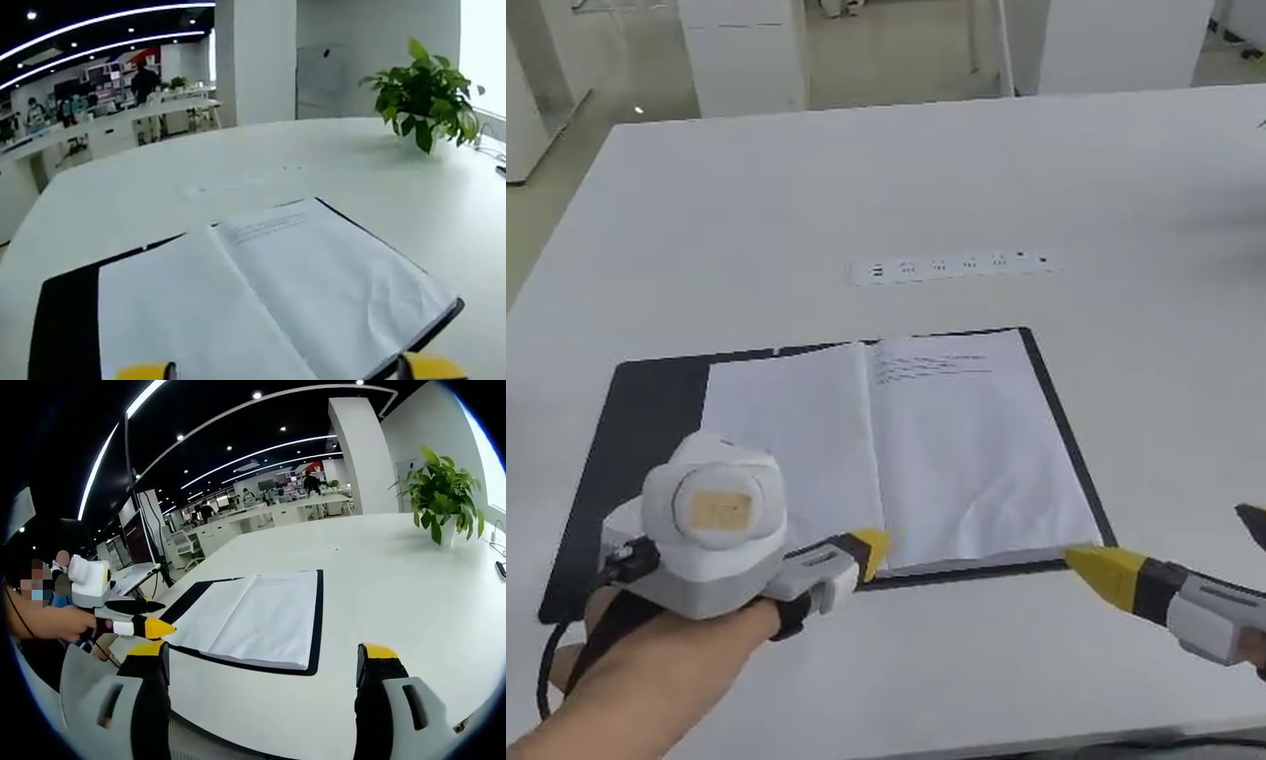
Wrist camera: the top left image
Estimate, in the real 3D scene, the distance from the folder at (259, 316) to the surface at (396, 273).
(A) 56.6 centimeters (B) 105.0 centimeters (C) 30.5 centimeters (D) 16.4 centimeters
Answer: D
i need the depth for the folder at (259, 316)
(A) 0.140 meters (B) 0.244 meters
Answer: B
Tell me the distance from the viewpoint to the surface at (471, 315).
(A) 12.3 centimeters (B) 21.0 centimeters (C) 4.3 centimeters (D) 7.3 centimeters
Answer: B
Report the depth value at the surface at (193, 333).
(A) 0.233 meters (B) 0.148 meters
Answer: A
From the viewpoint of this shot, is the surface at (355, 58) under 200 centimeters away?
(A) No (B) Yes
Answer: A
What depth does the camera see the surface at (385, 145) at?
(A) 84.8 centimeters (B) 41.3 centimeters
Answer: A
